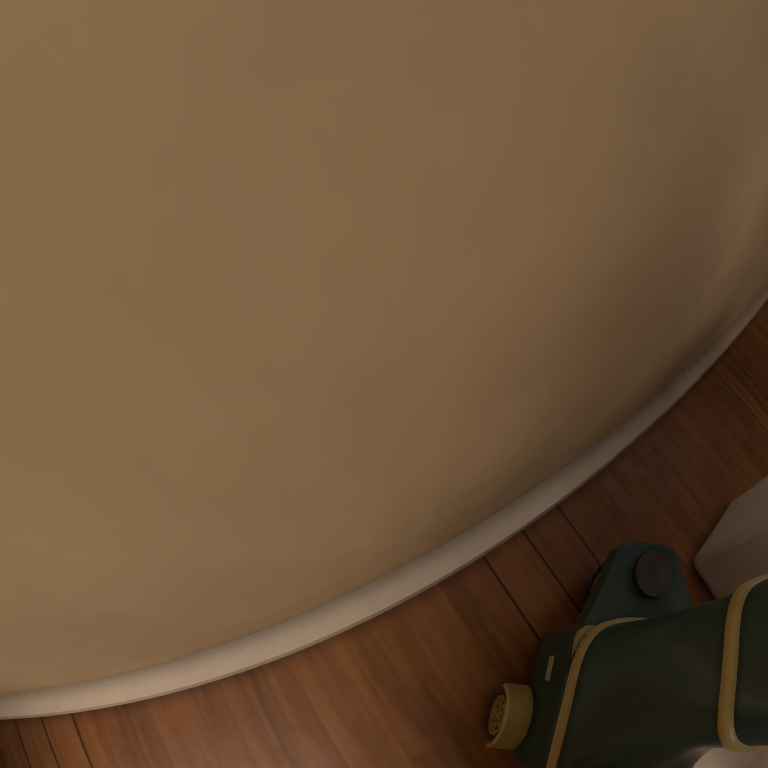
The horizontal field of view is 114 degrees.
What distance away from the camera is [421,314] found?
0.619 ft

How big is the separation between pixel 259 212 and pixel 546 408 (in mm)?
391

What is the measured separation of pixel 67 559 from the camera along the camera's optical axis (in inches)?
7.10

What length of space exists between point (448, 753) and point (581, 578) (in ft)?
1.765

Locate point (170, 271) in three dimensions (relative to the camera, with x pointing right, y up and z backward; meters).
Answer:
(-0.069, 0.037, -0.109)

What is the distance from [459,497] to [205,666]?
24.41 inches

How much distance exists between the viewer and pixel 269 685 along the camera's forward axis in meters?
0.639

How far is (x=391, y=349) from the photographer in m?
0.197

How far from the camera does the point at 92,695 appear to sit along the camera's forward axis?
466 mm

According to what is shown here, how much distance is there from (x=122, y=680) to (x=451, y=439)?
86.2cm

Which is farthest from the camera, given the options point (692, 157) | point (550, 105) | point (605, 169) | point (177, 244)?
point (692, 157)

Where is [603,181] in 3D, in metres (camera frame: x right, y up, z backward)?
(0.128, 0.118, -0.178)

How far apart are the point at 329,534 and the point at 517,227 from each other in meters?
0.318

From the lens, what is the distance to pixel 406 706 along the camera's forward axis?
627 millimetres

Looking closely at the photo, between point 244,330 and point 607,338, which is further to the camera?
point 607,338

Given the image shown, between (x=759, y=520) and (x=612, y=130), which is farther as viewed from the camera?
(x=759, y=520)

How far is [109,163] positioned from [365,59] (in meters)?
0.079

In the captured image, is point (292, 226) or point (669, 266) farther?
point (669, 266)

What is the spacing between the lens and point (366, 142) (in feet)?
0.360

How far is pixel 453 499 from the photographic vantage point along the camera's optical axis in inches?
19.67

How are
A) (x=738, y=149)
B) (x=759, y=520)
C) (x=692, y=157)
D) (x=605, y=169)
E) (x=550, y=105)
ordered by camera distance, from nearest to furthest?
(x=550, y=105)
(x=605, y=169)
(x=692, y=157)
(x=738, y=149)
(x=759, y=520)

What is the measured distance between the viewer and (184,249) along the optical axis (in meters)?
0.106

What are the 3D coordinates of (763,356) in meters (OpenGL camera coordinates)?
(2.135, 0.155, -1.417)
